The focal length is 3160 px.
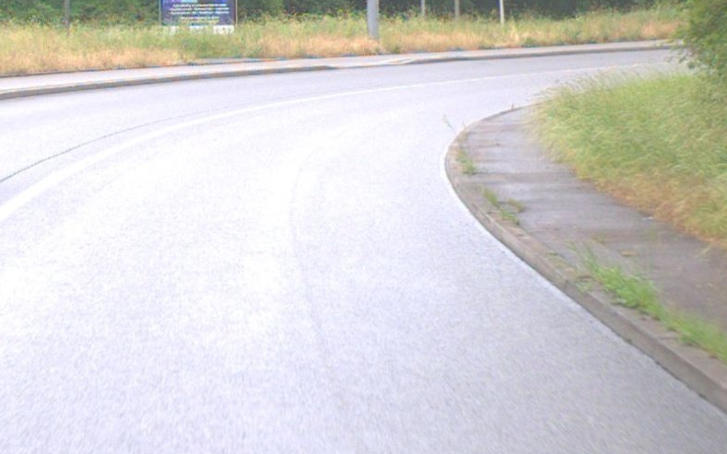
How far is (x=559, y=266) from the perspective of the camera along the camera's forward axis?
22.0m

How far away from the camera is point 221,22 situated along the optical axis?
255 ft

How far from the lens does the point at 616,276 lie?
1957 centimetres

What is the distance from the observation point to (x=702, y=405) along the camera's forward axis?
547 inches

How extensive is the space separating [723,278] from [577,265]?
1.40 metres

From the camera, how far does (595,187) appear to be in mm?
30200

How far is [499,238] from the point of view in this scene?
81.1ft

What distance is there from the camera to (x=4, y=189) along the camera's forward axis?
27157 mm

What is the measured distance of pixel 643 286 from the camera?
18.3 metres

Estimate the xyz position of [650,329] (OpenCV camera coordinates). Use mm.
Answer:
(1520, 536, 16768)

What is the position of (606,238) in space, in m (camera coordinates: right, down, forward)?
(1.79, 0.08, 23.29)

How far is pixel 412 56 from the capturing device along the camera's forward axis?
7435cm

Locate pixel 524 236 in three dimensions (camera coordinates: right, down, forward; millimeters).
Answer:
(1261, 74, 24742)
